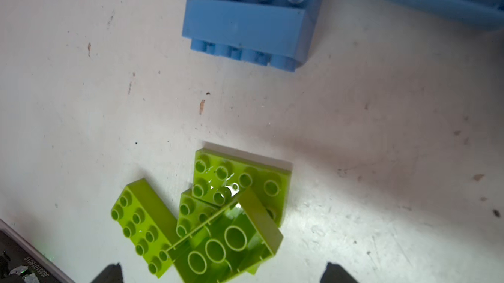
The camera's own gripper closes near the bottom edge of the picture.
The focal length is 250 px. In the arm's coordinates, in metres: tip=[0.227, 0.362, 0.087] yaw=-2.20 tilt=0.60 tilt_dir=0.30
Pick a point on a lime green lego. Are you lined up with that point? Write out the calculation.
Lime green lego: pixel (236, 240)
Where the gripper would land if lowered straight down: (256, 229)
Gap right in the picture ≈ -0.011 m
Gap up in the picture ≈ -0.008 m
Picture right, in the arm's axes = (cos(yaw), sin(yaw)) = (cos(-2.20), sin(-2.20)) = (-0.589, -0.808)
Picture up, in the arm's axes = (-sin(yaw), cos(yaw)) = (0.808, -0.589)
Move = gap right × picture right + gap up × picture up = -0.011 × (-0.589, -0.808) + (-0.008) × (0.808, -0.589) = (0.000, 0.014) m
Target = tip + move = (0.227, 0.362) + (0.000, 0.014) = (0.227, 0.376) m
Distance to move = √(0.000² + 0.014²) = 0.014 m
Lined up (within 0.02 m)? 0.014 < 0.02, so yes
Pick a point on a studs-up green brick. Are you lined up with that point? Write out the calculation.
Studs-up green brick: pixel (141, 212)
Where the gripper would land if lowered straight down: (256, 229)
Gap right in the picture ≈ -0.094 m
Gap up in the picture ≈ -0.015 m (as if seen from straight overhead; perspective puts the point's pixel above the landing spot)
Picture right, in the arm's axes = (cos(yaw), sin(yaw)) = (cos(-2.20), sin(-2.20)) = (-0.589, -0.808)
Picture up, in the arm's axes = (-sin(yaw), cos(yaw)) = (0.808, -0.589)
Move = gap right × picture right + gap up × picture up = -0.094 × (-0.589, -0.808) + (-0.015) × (0.808, -0.589) = (0.043, 0.085) m
Target = tip + move = (0.227, 0.362) + (0.043, 0.085) = (0.270, 0.447) m
Distance to move = √(0.043² + 0.085²) = 0.095 m
Lined up (within 0.02 m)? 0.095 ≥ 0.02, so no
